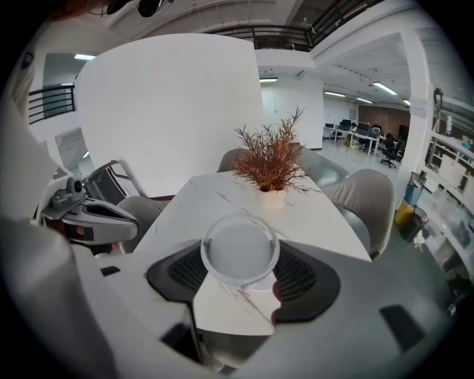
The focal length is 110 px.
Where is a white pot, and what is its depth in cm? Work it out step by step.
Location: (270, 199)
Edges: (257, 199), (284, 200)
Span in pixels = sqrt((284 - 257)^2 + (200 - 199)^2) = 27 px
Physical span: about 8.4 cm
Distance = focal length * physical span / span in pixels = 110 * 8.4 / 27 = 34.2 cm
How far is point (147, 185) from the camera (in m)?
1.779
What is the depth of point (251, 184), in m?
0.525
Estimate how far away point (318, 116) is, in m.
3.091
